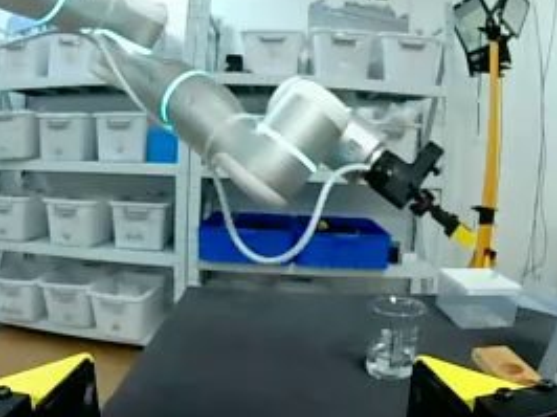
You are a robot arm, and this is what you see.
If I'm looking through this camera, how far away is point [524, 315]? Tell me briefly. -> 0.66 m.
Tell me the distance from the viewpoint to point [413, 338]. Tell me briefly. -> Roughly 0.46 m from the viewpoint.
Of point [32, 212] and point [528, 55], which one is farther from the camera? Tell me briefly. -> Point [528, 55].
